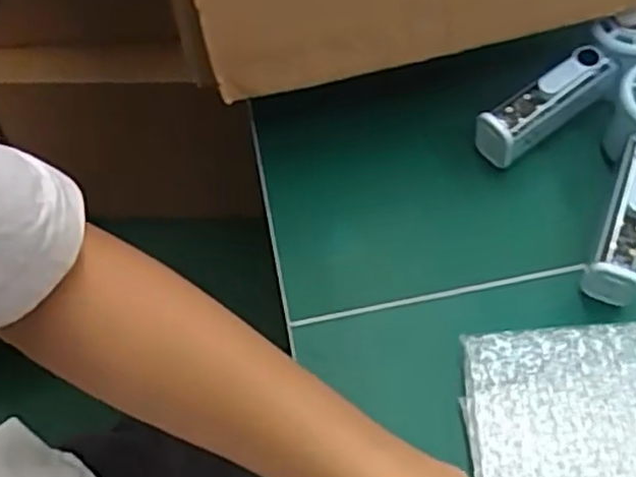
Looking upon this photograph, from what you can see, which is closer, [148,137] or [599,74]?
[599,74]

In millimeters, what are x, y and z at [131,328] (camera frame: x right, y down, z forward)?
(-83, 40, 336)

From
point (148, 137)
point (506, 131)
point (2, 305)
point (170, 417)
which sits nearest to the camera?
point (2, 305)

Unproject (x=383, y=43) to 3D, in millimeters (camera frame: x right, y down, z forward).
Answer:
(38, -114, 414)

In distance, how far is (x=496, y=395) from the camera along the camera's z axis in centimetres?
37.5

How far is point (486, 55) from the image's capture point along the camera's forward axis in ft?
1.439

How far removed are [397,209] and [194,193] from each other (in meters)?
0.229

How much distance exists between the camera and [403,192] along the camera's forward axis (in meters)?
0.502

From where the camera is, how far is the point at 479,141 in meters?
0.464

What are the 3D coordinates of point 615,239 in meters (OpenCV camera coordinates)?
(0.169, 0.001, 0.396)

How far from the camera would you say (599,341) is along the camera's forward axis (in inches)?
14.88

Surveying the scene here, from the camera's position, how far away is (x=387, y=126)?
1.574 feet

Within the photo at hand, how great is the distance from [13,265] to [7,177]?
0.115ft

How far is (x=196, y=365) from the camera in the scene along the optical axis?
33.0 centimetres

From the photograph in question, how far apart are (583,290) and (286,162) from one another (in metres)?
0.210

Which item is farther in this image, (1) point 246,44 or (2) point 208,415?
(1) point 246,44

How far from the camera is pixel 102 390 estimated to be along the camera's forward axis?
35.7 cm

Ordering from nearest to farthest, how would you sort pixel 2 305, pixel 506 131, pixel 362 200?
pixel 2 305, pixel 506 131, pixel 362 200

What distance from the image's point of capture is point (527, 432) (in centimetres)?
36.4

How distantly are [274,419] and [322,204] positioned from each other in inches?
8.42

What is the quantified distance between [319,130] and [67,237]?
20.8 centimetres

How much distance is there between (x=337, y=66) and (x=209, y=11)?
78 mm

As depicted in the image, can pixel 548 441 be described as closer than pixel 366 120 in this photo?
Yes
